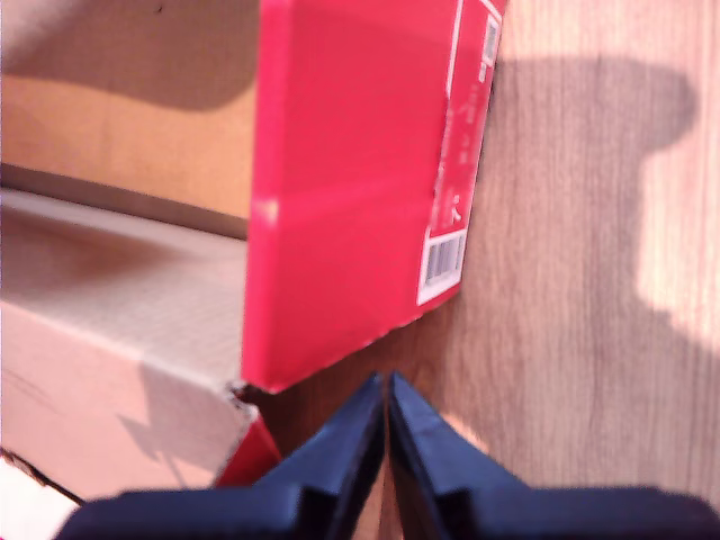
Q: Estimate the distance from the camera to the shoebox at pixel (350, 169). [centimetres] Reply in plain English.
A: It's 9.4 cm away.
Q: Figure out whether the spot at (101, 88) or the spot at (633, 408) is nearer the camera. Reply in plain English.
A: I'd say the spot at (633, 408).
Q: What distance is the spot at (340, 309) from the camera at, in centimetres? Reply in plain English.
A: Around 10.2 cm.
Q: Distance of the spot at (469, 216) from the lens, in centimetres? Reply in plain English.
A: Close to 18.3 cm.
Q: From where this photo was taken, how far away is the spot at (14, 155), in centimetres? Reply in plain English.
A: Approximately 30.9 cm.
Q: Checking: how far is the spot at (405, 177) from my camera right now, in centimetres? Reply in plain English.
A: Its depth is about 11.7 cm.
